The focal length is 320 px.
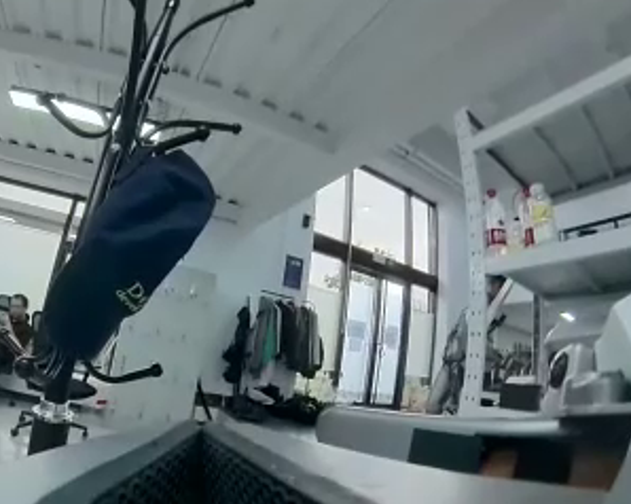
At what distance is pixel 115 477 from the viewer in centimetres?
5.5

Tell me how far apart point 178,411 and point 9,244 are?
2.806 meters

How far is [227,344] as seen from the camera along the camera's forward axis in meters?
3.539

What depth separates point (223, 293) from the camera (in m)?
3.664

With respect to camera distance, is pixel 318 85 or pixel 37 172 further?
pixel 37 172

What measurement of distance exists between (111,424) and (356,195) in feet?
16.210

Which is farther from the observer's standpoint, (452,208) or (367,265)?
(452,208)

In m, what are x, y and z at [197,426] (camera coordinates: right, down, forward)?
(-0.035, 0.058, 0.091)

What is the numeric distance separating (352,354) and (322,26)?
4361mm

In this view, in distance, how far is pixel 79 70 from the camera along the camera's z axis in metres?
1.592

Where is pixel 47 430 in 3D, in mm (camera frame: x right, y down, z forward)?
(-290, 214, 245)

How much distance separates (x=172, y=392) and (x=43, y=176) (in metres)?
3.019

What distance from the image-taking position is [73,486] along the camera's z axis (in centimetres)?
4.7

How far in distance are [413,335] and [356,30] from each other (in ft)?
17.234

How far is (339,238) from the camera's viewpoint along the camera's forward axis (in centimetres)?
520.5

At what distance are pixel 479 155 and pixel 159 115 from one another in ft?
7.801

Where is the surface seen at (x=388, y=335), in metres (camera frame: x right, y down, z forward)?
(1.272, 1.387, 5.583)

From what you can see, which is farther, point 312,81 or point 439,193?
point 439,193

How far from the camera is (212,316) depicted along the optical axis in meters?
3.518

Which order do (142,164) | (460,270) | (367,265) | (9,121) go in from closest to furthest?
1. (142,164)
2. (9,121)
3. (367,265)
4. (460,270)

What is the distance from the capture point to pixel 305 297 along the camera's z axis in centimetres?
439.0

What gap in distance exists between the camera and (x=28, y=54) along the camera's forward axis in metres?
1.346

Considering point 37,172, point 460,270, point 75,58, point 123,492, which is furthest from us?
point 460,270
